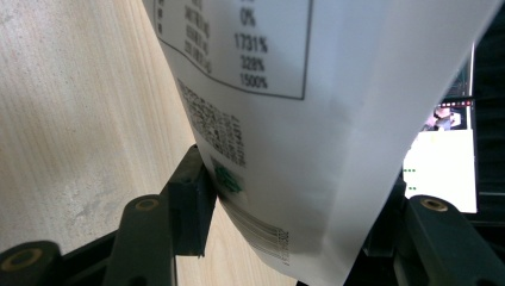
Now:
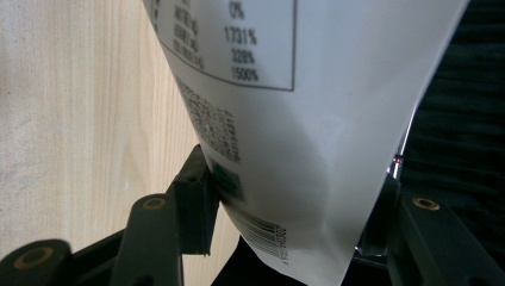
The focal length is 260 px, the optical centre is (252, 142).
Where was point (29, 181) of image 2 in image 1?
[112, 208]
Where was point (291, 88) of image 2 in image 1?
moved
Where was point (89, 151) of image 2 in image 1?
[154, 169]
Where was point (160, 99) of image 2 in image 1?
hidden
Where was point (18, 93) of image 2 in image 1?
[81, 129]
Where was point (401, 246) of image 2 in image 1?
on the gripper
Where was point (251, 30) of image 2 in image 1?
moved
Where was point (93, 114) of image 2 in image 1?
[148, 133]
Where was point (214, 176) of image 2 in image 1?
on the gripper
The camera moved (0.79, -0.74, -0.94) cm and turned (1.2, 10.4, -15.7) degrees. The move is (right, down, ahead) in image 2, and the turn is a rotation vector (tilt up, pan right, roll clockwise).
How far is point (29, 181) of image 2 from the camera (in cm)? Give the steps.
Same point in image 1: (112, 208)
Lens distortion: small
Without the rotation = (112, 208) rotated by (-1.2, -10.4, 15.7) degrees = (27, 170)
Parallax in y = 170 - 181 = -11 px
Pixels from centre = 170 - 142 = 28 px
Depth = (focal length * move down - pixels from centre * move ahead) / parallax = (260 * (-0.74) - 28 * (-0.94)) / (-11) = (-192.4 - (-26.32)) / (-11) = -166.08 / (-11) = 15.1 cm
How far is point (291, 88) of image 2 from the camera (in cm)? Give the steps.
Same point in image 1: it moved, so can't triangulate
Depth by eye ≈ 4.9 cm
